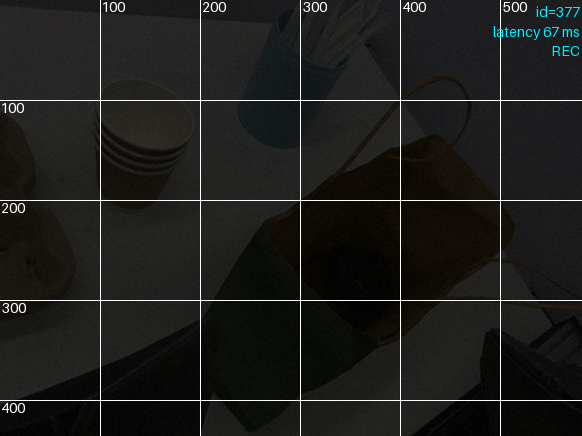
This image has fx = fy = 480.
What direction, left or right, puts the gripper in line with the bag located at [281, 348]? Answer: left
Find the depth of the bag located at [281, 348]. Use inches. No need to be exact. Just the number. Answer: 14
